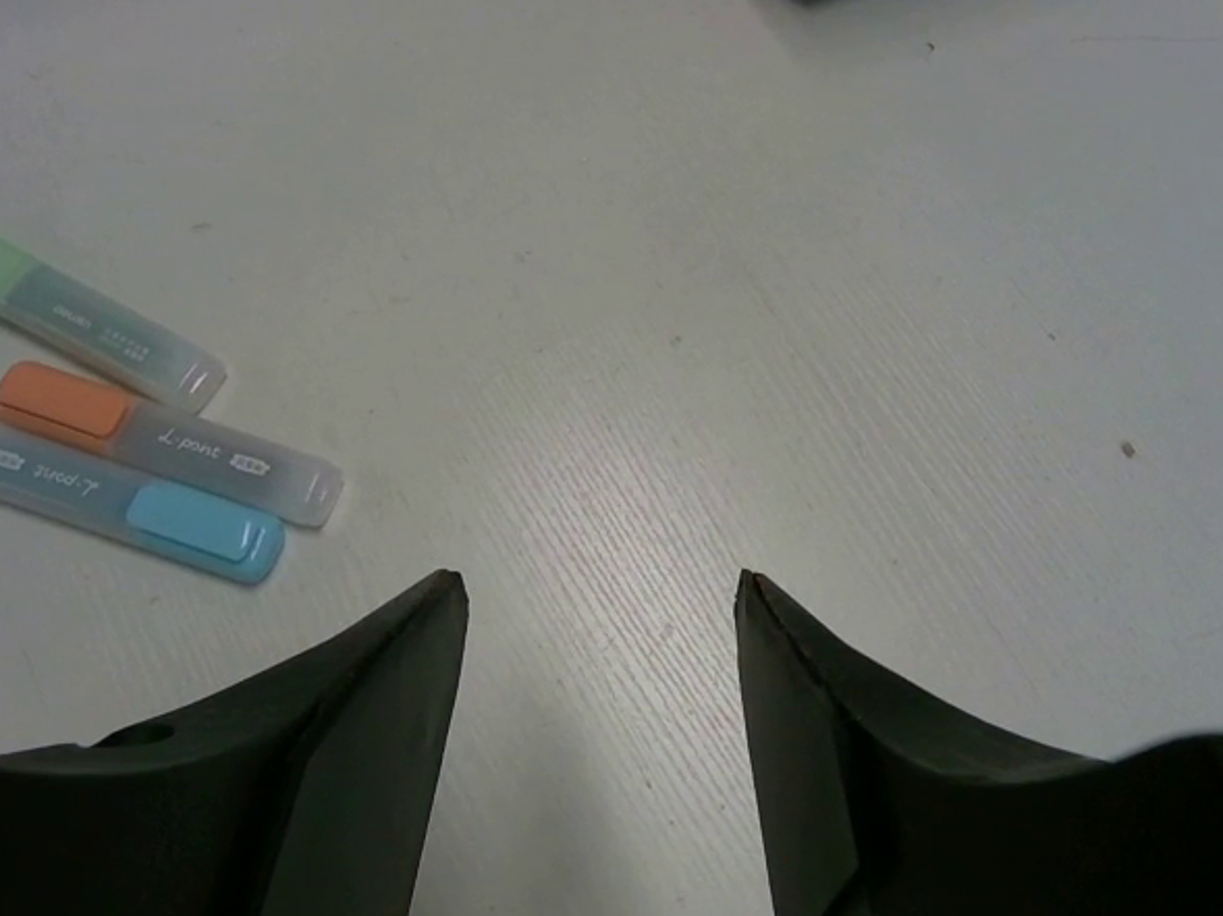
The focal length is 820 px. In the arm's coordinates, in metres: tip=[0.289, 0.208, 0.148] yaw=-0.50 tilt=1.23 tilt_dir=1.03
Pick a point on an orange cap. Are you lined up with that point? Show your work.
Orange cap: at (44, 401)
Going straight down, the gripper lands at: (568, 682)
Offset right in the image: about -0.178 m
Offset up in the image: about 0.085 m
Image right, in the arm's axes = (cos(yaw), sin(yaw)) = (cos(-0.50), sin(-0.50)) = (0.878, -0.479)
Image up, in the arm's axes = (-sin(yaw), cos(yaw)) = (0.479, 0.878)
Move = offset right * image right + offset up * image up = -0.178 * (0.878, -0.479) + 0.085 * (0.479, 0.878) = (-0.116, 0.160) m
New position = tip + move = (0.289, 0.208) + (-0.116, 0.160) = (0.173, 0.368) m
Distance to move = sqrt((-0.116)^2 + 0.160^2) = 0.198 m
Lined up (within 0.02 m)? 0.198 >= 0.02, so no
